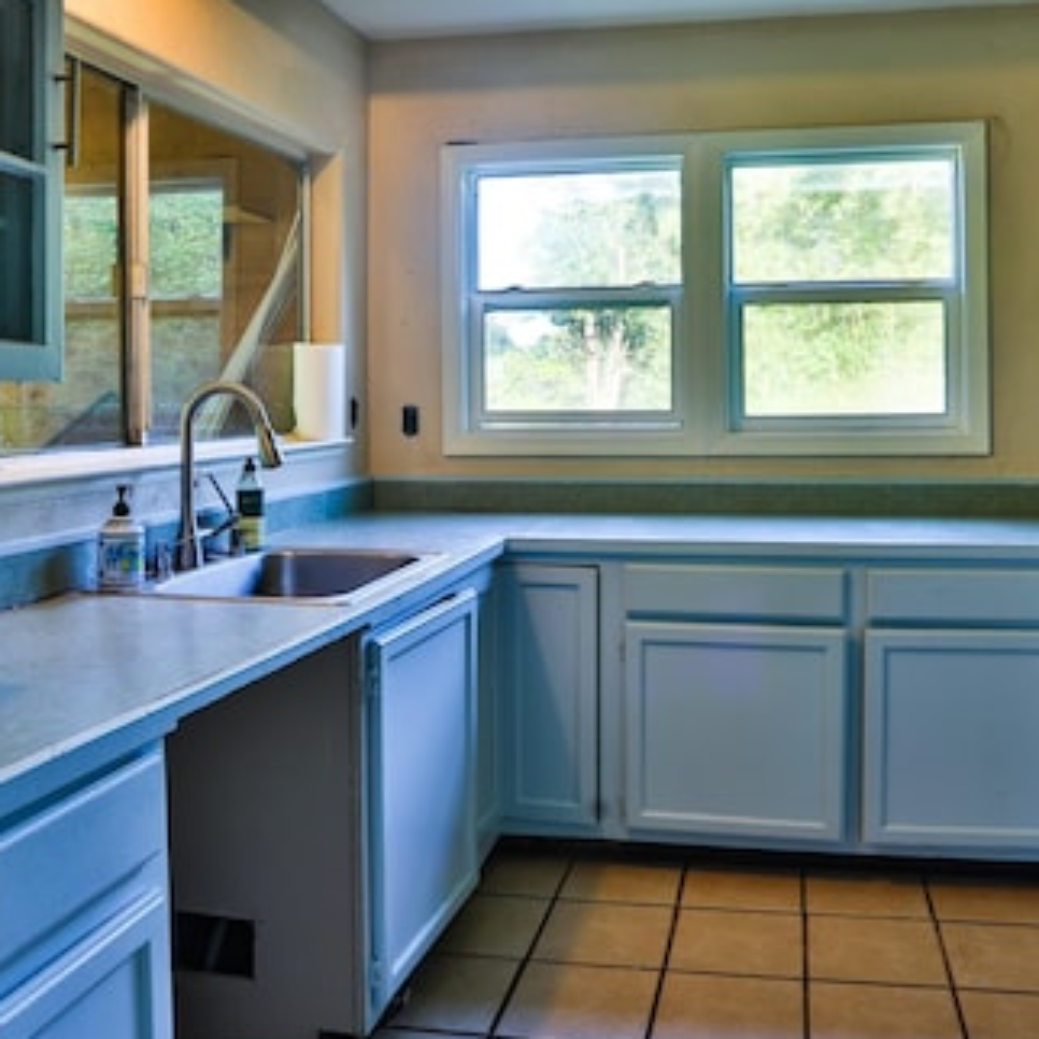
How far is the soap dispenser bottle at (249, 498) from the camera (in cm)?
241.8
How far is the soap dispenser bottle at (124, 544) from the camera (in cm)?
204.1
